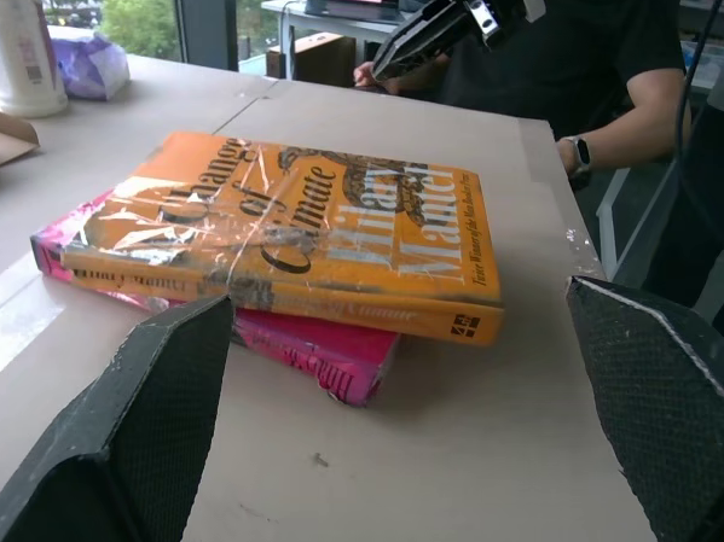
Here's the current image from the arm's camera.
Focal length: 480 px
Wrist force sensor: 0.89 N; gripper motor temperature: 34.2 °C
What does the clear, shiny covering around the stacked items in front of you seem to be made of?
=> Clear plastic wrap or tape
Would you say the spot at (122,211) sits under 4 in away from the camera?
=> nope
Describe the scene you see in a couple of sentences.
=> An orange book lies on top of a pink one on a pale tabletop, between two dark gripper fingers. Behind them, someone in a dark top with a watch stands by the table, and there is a window with greenery outside.
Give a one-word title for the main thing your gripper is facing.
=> Books
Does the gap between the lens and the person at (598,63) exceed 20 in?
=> yep
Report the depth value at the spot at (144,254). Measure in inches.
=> approx. 9.3 in
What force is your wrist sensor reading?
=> 0.89 N
